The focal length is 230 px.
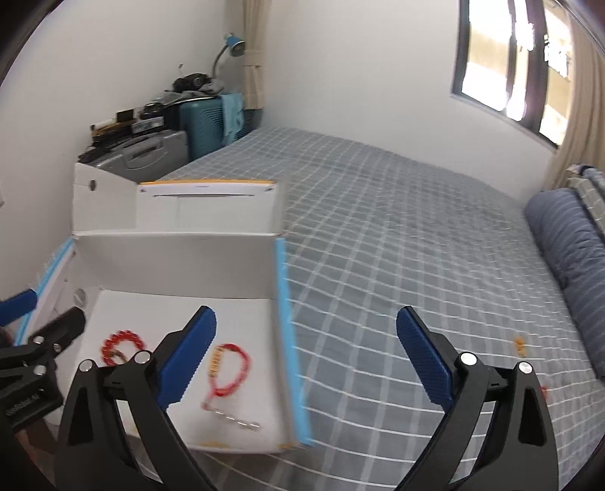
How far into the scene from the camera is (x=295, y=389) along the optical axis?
143 millimetres

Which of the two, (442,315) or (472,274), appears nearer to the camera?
(442,315)

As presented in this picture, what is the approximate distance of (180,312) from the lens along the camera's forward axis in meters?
0.30

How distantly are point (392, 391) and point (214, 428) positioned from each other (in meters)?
0.22

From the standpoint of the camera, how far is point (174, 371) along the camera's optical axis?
0.07 m

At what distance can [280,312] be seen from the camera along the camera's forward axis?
199 millimetres

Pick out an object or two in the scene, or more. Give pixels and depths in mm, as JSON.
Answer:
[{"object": "bed", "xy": [397, 226], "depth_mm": 592}]

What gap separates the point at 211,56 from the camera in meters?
0.89

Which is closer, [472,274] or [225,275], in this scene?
[225,275]

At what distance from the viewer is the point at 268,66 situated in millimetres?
975

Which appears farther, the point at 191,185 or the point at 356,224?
the point at 356,224

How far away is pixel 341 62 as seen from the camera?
0.87 meters

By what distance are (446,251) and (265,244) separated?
1.569 feet

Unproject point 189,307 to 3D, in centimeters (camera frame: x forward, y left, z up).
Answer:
(30.7, 17.8, -9.2)

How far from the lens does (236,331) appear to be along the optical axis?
0.956 feet

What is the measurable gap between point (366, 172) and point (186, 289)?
0.77 meters

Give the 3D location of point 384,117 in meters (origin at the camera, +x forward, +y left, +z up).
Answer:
(0.957, -0.364, 0.620)

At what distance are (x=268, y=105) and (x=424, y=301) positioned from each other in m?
1.23
